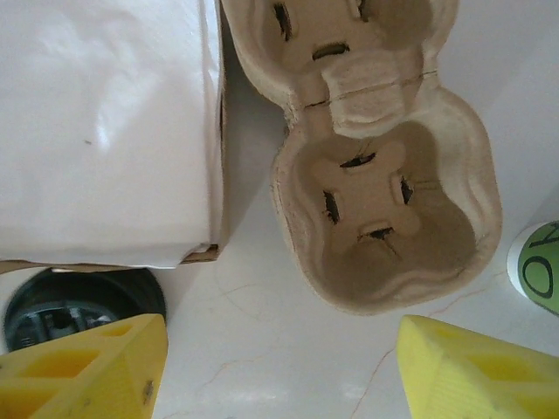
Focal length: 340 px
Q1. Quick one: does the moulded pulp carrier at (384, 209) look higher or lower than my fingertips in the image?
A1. The moulded pulp carrier at (384, 209) is higher in the image.

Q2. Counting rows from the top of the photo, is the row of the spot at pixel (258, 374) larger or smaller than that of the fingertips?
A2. The row number is larger for the spot at pixel (258, 374).

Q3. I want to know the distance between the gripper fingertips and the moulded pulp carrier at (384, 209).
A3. My estimate: 0.130 meters.

